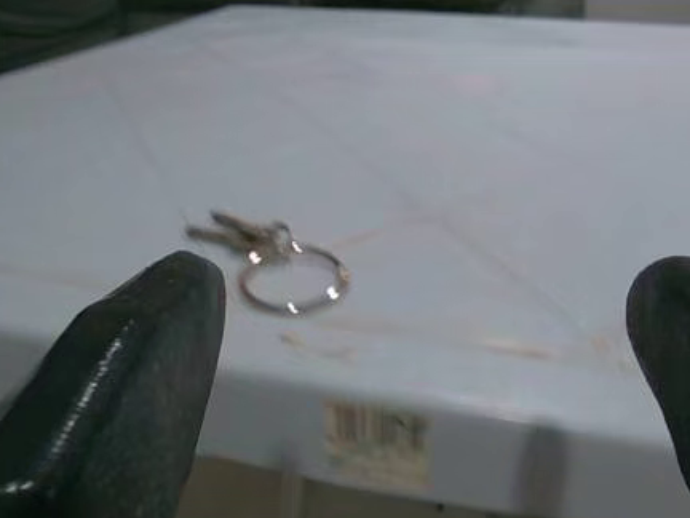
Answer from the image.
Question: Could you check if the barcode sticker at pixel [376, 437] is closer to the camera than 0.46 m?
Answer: Yes.

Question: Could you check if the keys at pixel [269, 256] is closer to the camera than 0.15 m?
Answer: No.

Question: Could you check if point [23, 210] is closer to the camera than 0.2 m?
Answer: No.

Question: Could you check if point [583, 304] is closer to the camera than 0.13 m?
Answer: No.

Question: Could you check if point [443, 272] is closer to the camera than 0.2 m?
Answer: No.

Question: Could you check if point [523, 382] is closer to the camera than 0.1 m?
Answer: No.

